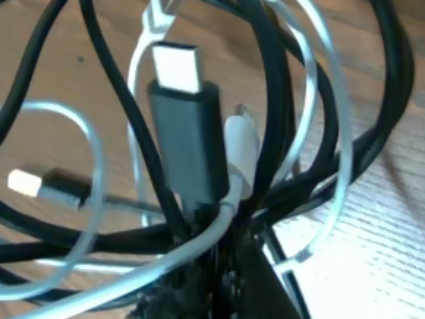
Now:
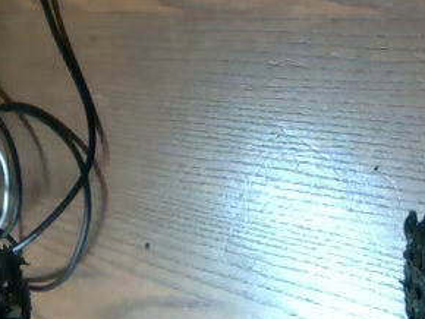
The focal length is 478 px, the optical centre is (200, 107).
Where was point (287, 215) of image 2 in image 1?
out of view
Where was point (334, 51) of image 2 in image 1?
out of view
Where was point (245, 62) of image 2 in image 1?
out of view
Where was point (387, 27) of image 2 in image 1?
out of view
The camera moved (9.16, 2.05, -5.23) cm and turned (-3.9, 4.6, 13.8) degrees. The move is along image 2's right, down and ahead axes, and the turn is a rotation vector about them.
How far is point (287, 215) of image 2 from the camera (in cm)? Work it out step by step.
Match in image 1: out of view, so can't triangulate
Estimated depth: about 26.1 cm
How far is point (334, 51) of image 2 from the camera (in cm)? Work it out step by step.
Match in image 1: out of view, so can't triangulate
Estimated depth: about 22.9 cm
